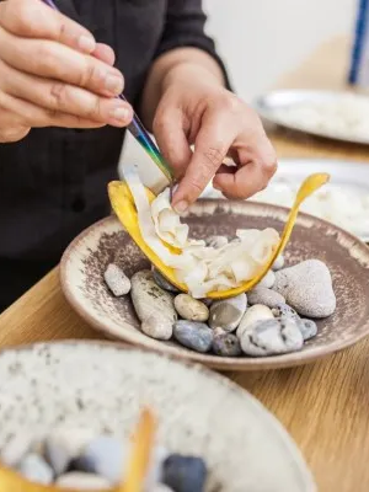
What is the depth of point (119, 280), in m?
0.565
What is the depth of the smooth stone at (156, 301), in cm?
54.5
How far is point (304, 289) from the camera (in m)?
0.564
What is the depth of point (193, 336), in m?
0.502
